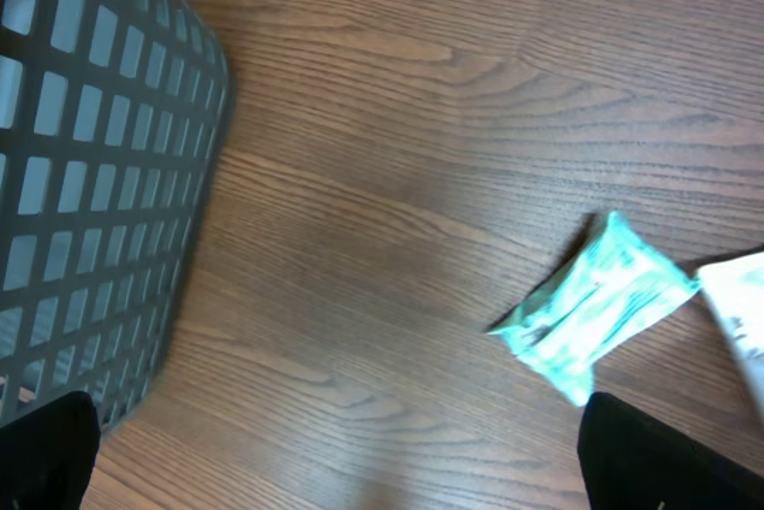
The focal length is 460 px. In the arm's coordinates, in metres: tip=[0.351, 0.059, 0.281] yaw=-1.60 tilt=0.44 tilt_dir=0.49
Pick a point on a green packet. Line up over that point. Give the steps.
Green packet: pixel (618, 288)
Spot straight below the gripper: (408, 270)
Error right in the image ≈ 0.147 m
Error up in the image ≈ -0.005 m
Image right, in the arm's axes = (cos(yaw), sin(yaw)) = (cos(-1.60), sin(-1.60)) = (-0.029, -1.000)
Image up, in the arm's axes = (-sin(yaw), cos(yaw)) = (1.000, -0.029)
Move = error right × image right + error up × image up = 0.147 × (-0.029, -1.000) + (-0.005) × (1.000, -0.029) = (-0.009, -0.147) m
Goal = tip + move = (0.351, 0.059) + (-0.009, -0.147) = (0.342, -0.088) m
Distance to move = √((-0.009)² + (-0.147)²) = 0.147 m
Lined up to begin with (within 0.02 m)? 0.147 ≥ 0.02, so no
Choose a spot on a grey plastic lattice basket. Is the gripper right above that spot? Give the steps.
Grey plastic lattice basket: pixel (34, 248)
Spot straight below the gripper: (408, 270)
Error right in the image ≈ -0.161 m
Error up in the image ≈ 0.026 m
Image right, in the arm's axes = (cos(yaw), sin(yaw)) = (cos(-1.60), sin(-1.60)) = (-0.029, -1.000)
Image up, in the arm's axes = (-sin(yaw), cos(yaw)) = (1.000, -0.029)
Move = error right × image right + error up × image up = -0.161 × (-0.029, -1.000) + 0.026 × (1.000, -0.029) = (0.031, 0.160) m
Goal = tip + move = (0.351, 0.059) + (0.031, 0.160) = (0.382, 0.219) m
Distance to move = √(0.031² + 0.160²) = 0.163 m
Lined up (within 0.02 m)? 0.163 ≥ 0.02, so no
